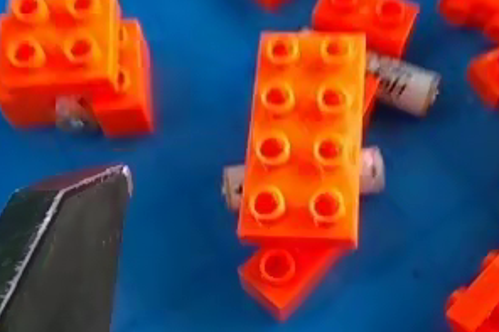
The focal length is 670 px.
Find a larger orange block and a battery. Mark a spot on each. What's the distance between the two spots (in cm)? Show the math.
Larger orange block: at (300, 192), depth ~ 17.2 cm
Battery: at (408, 86), depth ~ 20.5 cm
Gap across the image ~ 4.6 cm
Depth gap = 20.5 - 17.2 = 3.3 cm
Distance = sqrt(gap across the image**2 + depth gap**2) = sqrt(4.6**2 + 3.3**2) = 5.7 cm
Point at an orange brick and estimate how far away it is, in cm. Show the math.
Position in the image: (282, 275)
Edge pixels: (269, 247), (312, 287)
Size in pixels = sqrt((312 - 269)**2 + (287 - 247)**2) = 59 px
Real size ~ 1.6 cm
Distance from the camera = focal length * real size / size in pixels = 670 * 1.6 / 59 = 18.2 cm
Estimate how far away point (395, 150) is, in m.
0.206
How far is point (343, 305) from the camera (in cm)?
18.5
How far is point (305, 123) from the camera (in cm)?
18.0
